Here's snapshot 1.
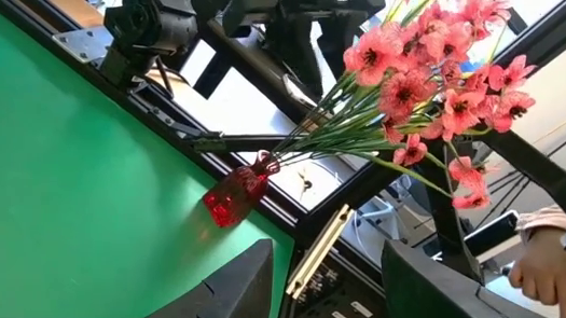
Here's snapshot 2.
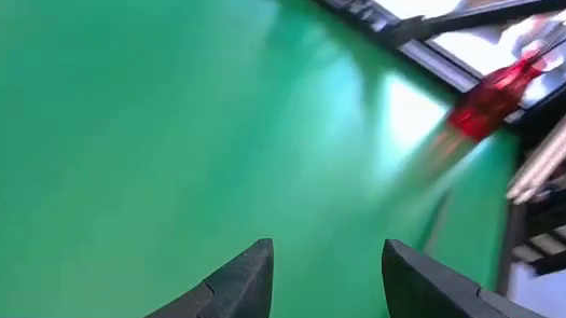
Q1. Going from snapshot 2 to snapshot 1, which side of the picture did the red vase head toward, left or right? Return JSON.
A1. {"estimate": "left"}

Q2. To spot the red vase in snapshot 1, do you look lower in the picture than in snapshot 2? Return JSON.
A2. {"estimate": "yes"}

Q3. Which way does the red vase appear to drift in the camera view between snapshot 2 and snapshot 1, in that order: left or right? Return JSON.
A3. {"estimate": "left"}

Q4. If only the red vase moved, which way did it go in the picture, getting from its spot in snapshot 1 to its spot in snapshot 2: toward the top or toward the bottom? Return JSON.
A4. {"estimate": "toward the top"}

